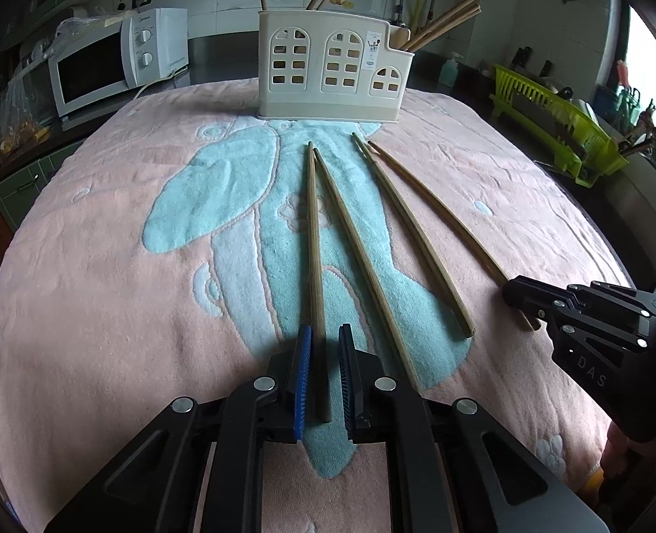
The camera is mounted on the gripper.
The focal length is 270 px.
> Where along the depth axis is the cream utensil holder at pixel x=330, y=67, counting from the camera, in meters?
0.249 metres
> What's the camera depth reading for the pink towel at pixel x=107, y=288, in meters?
0.126 metres
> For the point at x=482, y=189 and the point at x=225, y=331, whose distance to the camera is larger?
The point at x=482, y=189
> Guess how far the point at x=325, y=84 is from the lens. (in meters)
0.266 metres
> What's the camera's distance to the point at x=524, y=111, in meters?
0.519 metres
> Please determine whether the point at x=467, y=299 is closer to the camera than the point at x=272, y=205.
Yep
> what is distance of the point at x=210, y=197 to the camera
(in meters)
0.187 metres
